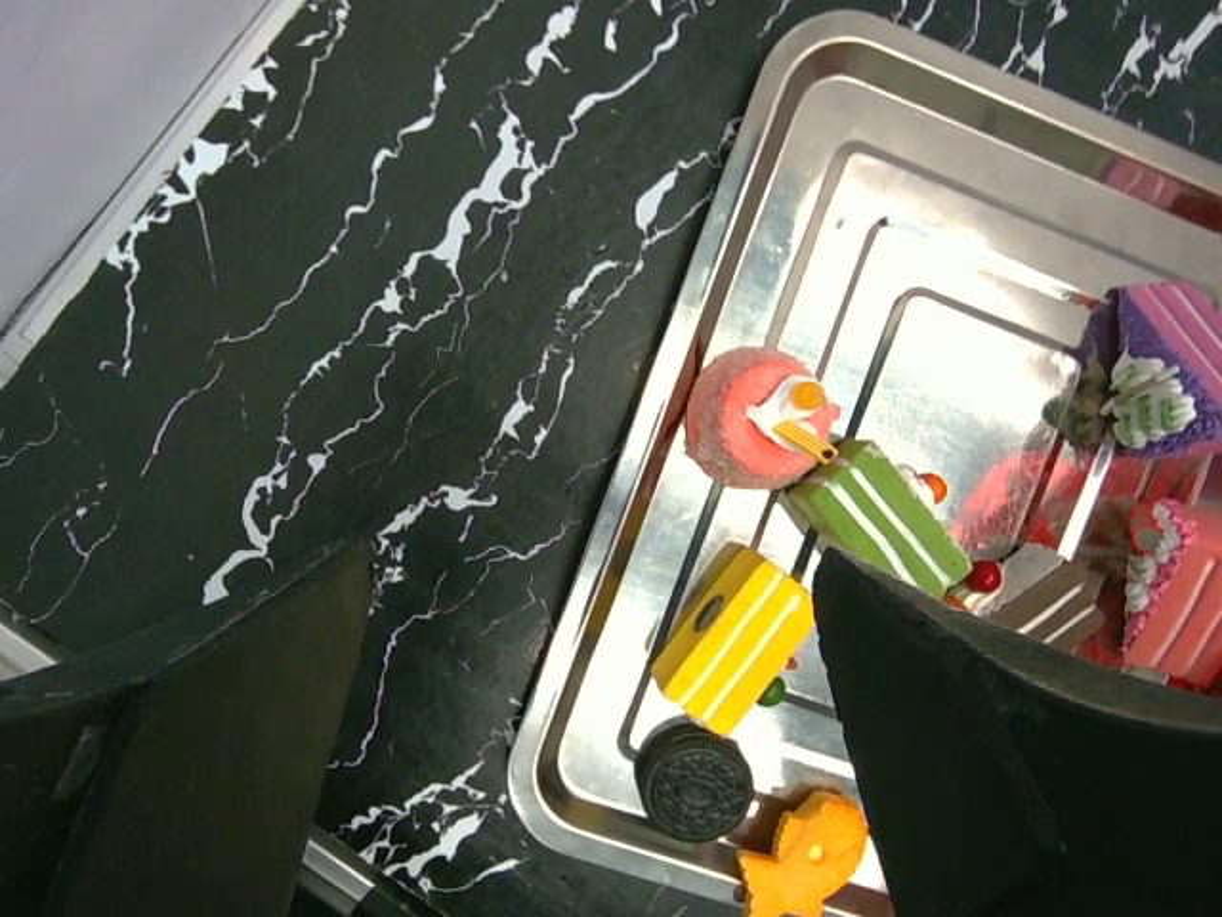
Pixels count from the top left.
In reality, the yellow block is 4.3 cm wide.
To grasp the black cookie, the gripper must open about 4.3 cm.
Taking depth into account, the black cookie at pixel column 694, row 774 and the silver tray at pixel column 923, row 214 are 24.1 cm apart.
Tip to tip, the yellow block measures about 6.2 cm.
